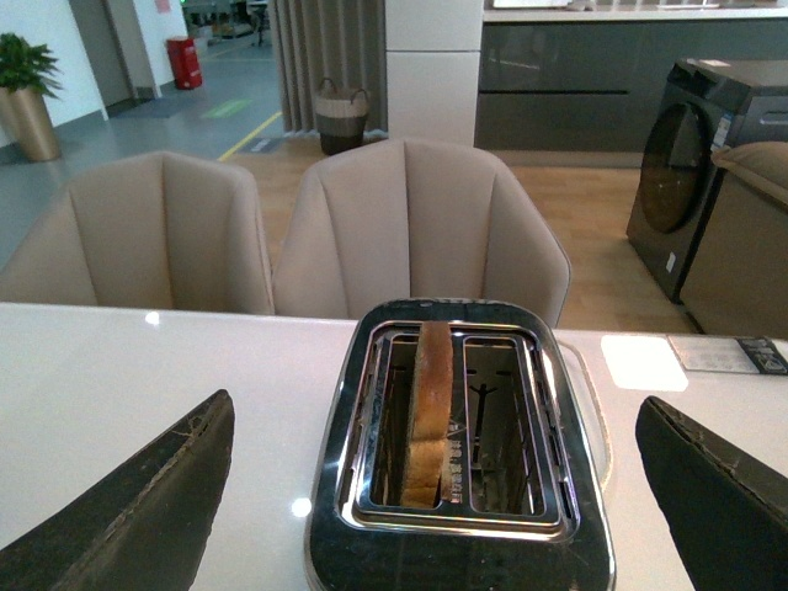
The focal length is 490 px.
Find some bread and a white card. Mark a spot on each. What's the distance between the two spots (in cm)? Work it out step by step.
Bread: at (430, 410), depth ≈ 26.4 cm
White card: at (640, 363), depth ≈ 63.0 cm
Difference across the image ≈ 30.1 cm
Depth difference = 63.0 - 26.4 = 36.6 cm
Distance = √(difference across the image² + depth difference²) = √(30.1² + 36.6²) = 47.4 cm
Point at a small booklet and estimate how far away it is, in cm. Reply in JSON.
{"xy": [729, 356], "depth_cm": 63.6}
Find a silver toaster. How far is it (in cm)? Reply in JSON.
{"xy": [459, 443], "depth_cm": 28.1}
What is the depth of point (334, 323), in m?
0.72
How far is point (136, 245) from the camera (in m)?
0.86
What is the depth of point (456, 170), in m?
0.86
